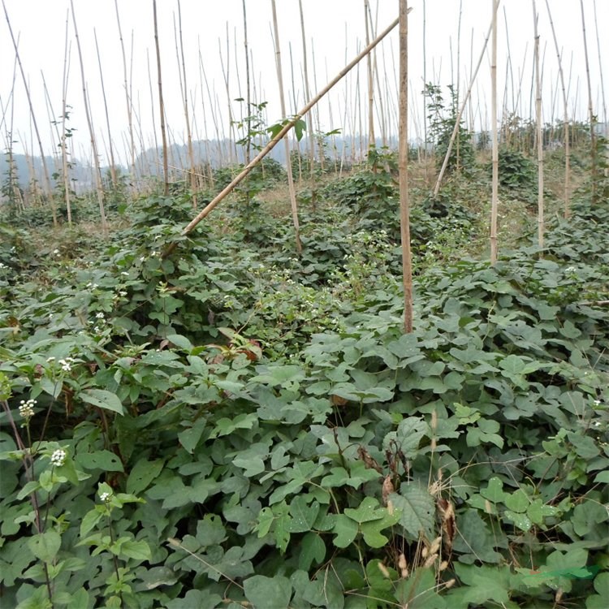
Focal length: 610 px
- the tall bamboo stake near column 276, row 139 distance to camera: 3.43 metres.
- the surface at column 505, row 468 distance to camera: 2.43 metres.
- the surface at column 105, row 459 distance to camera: 2.40 metres.
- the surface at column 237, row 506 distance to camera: 2.26 metres.
